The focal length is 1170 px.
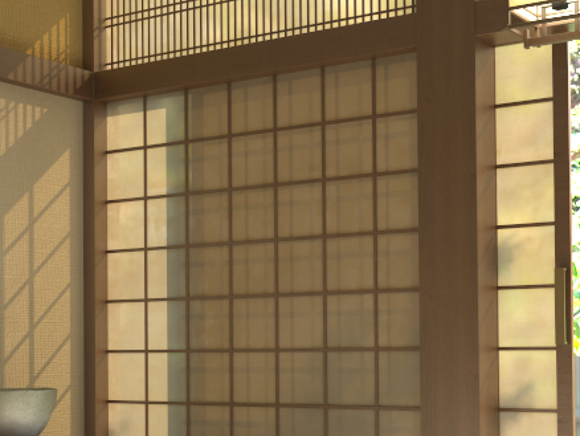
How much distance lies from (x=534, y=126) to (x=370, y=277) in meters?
0.92

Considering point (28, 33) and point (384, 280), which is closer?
point (384, 280)

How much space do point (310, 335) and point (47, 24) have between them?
201cm

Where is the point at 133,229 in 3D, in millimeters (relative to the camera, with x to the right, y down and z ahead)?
(-776, 60, 5803)

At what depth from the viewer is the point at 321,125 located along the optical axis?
5.25 m

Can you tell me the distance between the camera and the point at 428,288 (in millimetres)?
4794

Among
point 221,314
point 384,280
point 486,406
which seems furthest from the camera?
point 221,314

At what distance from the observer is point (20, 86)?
219 inches

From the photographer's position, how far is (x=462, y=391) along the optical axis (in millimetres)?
4671

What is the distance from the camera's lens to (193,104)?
5663 millimetres

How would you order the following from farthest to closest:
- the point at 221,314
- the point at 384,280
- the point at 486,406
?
the point at 221,314 → the point at 384,280 → the point at 486,406

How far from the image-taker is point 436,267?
4.79 metres

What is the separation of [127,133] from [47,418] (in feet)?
5.46

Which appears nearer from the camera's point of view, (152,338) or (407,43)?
(407,43)

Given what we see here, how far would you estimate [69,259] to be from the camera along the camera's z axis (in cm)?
576

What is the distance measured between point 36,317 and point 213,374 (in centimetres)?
89

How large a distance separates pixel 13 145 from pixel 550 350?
2617 millimetres

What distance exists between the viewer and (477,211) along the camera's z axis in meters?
4.71

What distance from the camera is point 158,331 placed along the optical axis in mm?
5664

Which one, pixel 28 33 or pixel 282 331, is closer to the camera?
pixel 282 331

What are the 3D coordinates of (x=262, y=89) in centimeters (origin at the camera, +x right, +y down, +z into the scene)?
(-13, -58, 545)

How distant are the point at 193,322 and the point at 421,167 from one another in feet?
4.58

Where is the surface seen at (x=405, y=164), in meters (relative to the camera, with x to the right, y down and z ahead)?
(0.49, -0.22, 5.01)
